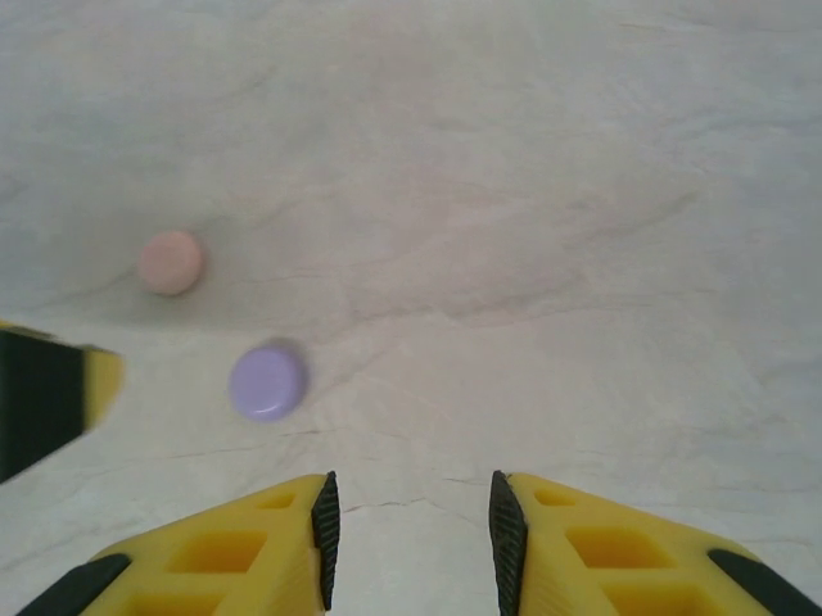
will need to grip the salmon-pink disc, how wide is it
Tell me briefly. -> Best guess: 49 millimetres.
